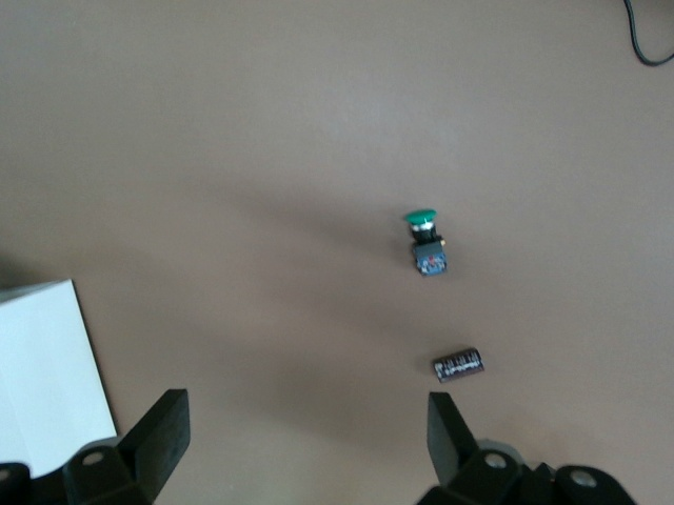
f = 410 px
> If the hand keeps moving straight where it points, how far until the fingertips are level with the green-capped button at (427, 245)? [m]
0.342 meters
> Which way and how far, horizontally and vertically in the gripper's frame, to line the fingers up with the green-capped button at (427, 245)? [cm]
right 12.1 centimeters; up 3.1 centimeters
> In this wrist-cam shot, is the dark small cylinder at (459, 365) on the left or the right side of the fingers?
right
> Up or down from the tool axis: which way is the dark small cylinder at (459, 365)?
down
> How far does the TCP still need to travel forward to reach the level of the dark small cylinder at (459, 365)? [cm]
35.7 centimeters
